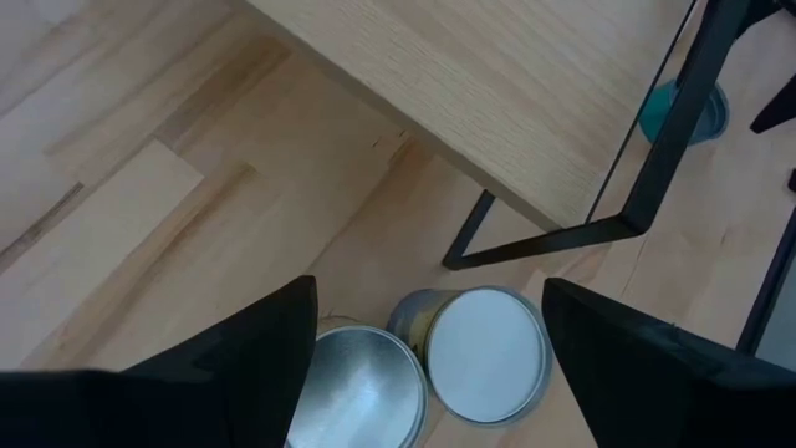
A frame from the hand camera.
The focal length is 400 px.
Operator: Tell me the horizontal and vertical moves to align the end effector with the can at (474,334). In mm, please. No need to be exact. Don't use digits.
Robot: twenty-six millimetres right and sixty-two millimetres down
Operator: How far should the end effector advance along its axis to be level with the can at (474,334) (mm)? No need to be exact. Don't use digits.
Robot: seventy-three millimetres
